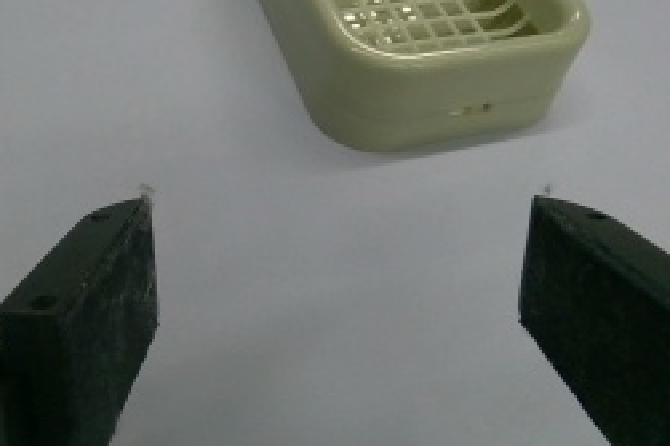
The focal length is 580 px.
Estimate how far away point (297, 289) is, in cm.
14.6
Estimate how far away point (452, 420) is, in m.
0.130
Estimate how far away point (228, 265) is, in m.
0.149
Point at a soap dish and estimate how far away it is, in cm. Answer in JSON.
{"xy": [431, 22], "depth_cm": 19.0}
